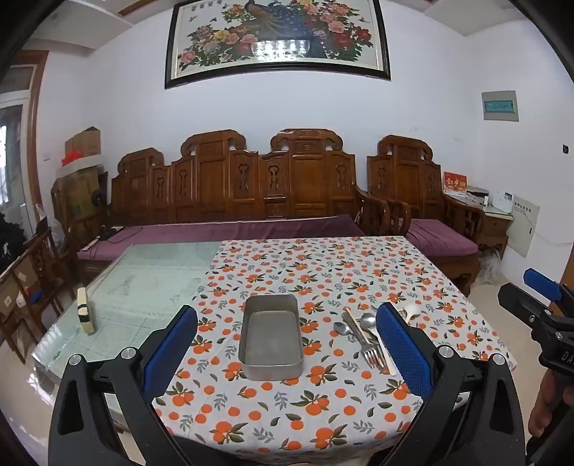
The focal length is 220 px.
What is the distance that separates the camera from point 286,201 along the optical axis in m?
1.555

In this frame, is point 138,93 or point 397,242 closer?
point 397,242

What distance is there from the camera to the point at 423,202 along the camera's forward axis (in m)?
1.529

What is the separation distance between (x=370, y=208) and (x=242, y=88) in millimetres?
1265

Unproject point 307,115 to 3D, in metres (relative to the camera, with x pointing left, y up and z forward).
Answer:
(-0.154, 0.938, 1.418)

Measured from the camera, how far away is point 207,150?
1.478 m

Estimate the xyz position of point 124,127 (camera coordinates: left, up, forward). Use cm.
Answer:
(146.3, 105.0, 138.2)

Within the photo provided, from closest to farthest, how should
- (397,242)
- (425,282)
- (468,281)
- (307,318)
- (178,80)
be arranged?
(307,318)
(425,282)
(397,242)
(468,281)
(178,80)

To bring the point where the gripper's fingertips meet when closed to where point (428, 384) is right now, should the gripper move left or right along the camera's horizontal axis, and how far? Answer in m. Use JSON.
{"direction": "right", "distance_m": 0.052}

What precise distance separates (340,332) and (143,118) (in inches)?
81.47

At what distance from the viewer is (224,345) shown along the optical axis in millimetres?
444

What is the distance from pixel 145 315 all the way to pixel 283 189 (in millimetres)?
1246

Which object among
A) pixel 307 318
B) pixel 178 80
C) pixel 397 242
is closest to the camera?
pixel 307 318

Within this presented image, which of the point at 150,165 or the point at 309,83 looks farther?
the point at 150,165

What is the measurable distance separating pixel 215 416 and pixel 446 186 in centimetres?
209.5

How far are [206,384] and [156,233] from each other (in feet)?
4.403

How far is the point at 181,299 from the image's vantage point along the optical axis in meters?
0.595

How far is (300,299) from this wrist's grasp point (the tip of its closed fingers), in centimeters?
48.0

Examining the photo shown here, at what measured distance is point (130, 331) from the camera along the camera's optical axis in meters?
0.453

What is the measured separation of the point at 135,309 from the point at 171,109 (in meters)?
1.599

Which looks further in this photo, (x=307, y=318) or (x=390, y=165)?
(x=390, y=165)

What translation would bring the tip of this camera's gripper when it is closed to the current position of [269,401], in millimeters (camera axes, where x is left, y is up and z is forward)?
(31, -248, 192)

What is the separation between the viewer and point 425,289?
0.591 meters

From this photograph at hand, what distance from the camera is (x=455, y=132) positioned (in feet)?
4.462

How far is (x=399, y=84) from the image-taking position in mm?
1264

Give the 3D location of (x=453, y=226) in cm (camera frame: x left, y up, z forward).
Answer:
(-128.8, 13.3, 133.9)

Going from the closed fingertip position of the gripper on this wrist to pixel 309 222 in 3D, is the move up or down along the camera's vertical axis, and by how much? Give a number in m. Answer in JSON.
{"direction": "up", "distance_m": 0.178}
